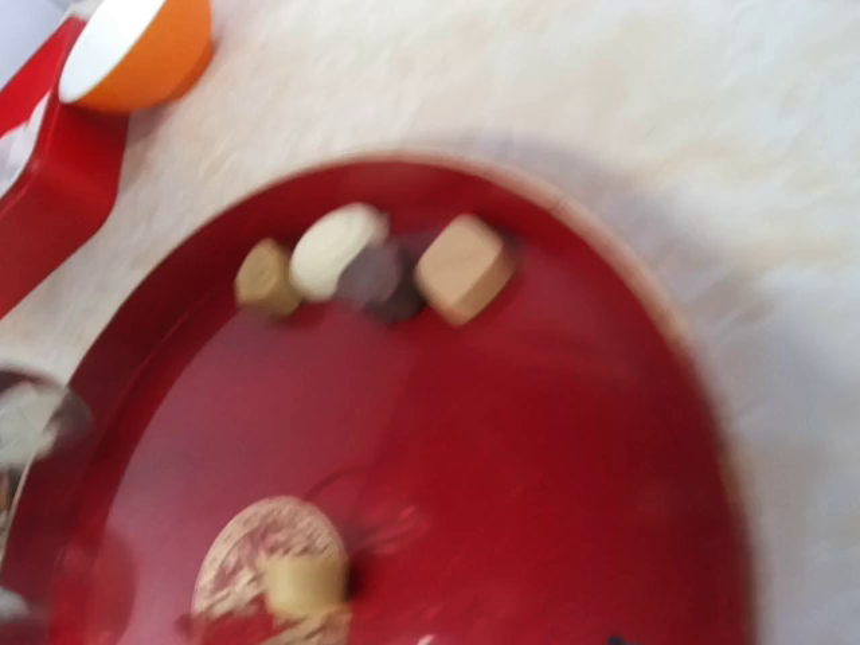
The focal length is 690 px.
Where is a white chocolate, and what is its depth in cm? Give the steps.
Position in the image: (329, 245)
Opposite edges: (297, 287), (371, 207)
Span in the image = √((371 - 297)² + (287 - 207)²) = 109 px
Actual span ≈ 3.9 cm
Distance from the camera = focal length · actual span / span in the image = 690 · 3.9 / 109 = 24.7 cm
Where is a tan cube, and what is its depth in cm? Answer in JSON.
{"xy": [466, 265], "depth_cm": 20.3}
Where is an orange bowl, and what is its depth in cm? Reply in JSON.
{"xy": [141, 53], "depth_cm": 34.6}
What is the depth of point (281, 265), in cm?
24.8
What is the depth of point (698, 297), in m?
0.172
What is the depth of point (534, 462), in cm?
17.9
